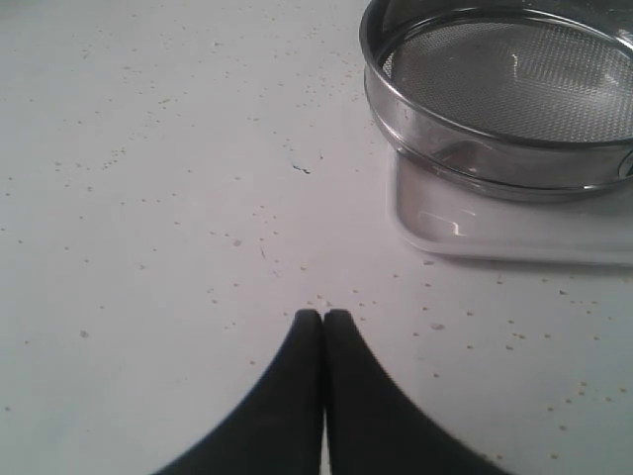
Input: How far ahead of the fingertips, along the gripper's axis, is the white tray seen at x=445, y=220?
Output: approximately 6.4in
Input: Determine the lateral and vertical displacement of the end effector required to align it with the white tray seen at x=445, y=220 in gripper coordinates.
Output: right 2.9in, down 1.2in
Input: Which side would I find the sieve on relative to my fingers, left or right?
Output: right
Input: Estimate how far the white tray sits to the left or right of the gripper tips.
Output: right 2.9in
